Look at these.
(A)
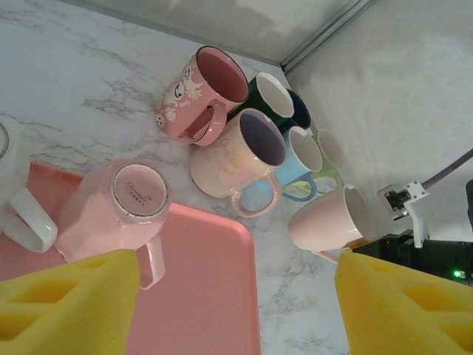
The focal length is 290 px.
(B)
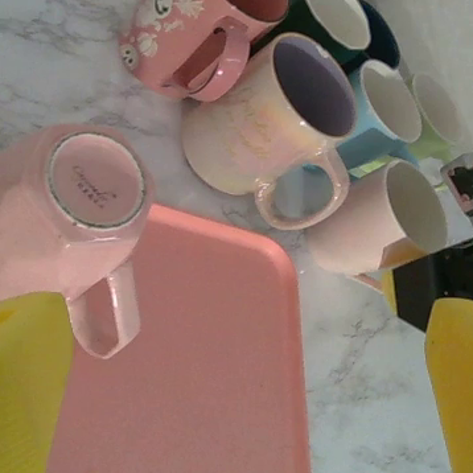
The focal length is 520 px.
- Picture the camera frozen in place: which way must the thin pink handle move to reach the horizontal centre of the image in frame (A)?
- right
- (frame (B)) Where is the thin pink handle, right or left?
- right
